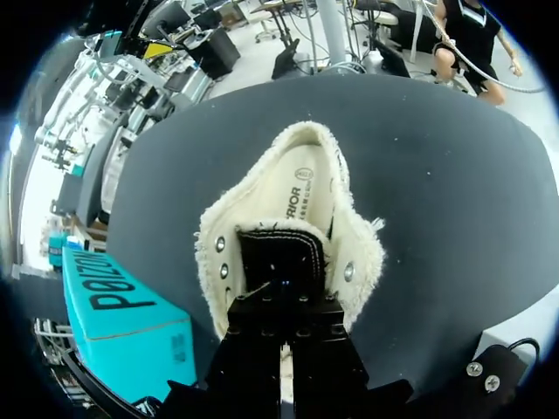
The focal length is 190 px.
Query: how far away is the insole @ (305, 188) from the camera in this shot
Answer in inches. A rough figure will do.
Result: 6 in
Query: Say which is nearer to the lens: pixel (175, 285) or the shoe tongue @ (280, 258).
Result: The shoe tongue @ (280, 258)
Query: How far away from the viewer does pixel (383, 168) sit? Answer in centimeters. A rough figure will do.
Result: 17 cm
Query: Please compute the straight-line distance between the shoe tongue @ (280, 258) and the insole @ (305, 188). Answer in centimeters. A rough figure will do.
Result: 7 cm
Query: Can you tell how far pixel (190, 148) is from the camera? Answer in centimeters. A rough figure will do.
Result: 26 cm
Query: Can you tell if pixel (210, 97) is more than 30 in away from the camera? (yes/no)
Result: Yes
